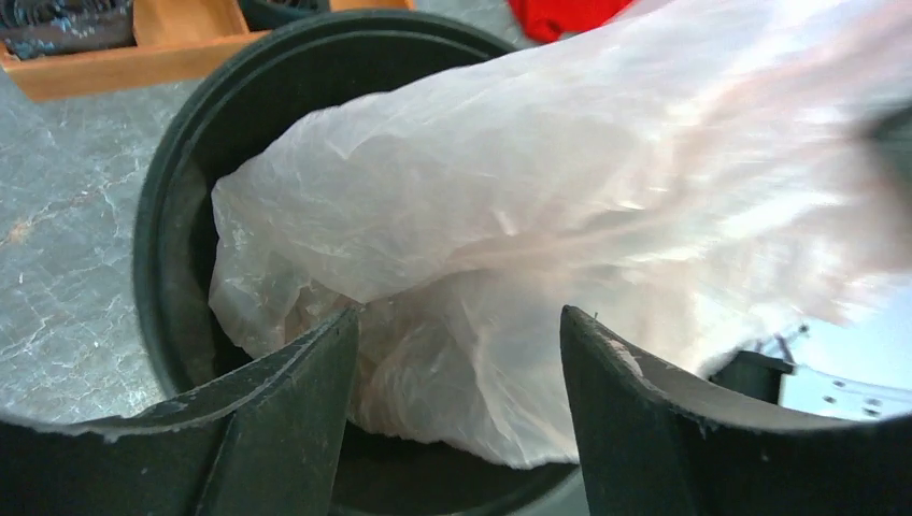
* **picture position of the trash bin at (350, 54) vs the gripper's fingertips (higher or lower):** higher
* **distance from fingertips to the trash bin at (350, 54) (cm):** 14.9
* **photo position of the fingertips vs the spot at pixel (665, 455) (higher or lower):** higher
